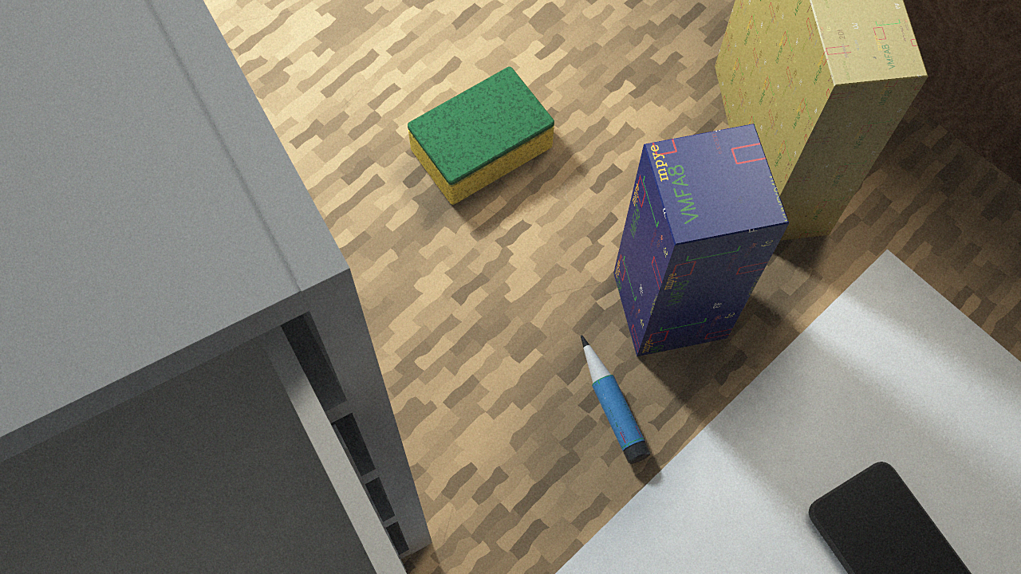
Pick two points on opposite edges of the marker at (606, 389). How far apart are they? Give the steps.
Real size: about 10.3 cm
Edges: (580, 335), (641, 460)
Apparent size = sqrt((641 - 580)^2 + (460 - 335)^2) = 139 px
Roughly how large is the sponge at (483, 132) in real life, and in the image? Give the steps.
Real size: about 10.3 cm
Edges: (424, 167), (537, 101)
Apparent size = sqrt((537 - 424)^2 + (167 - 101)^2) = 131 px
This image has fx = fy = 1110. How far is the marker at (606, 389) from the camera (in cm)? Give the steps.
Depth = focal length * real size / apparent size = 1110 * 10.3 / 139 = 82.3 cm
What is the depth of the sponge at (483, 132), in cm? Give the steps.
Depth = focal length * real size / apparent size = 1110 * 10.3 / 131 = 87.3 cm
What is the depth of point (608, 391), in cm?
79.8
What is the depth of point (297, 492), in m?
0.426
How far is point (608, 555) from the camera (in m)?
0.767
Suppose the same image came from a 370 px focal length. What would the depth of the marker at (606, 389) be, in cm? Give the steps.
Depth = focal length * real size / apparent size = 370 * 10.3 / 139 = 27.4 cm
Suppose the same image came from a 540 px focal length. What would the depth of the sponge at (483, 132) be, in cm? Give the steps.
Depth = focal length * real size / apparent size = 540 * 10.3 / 131 = 42.5 cm
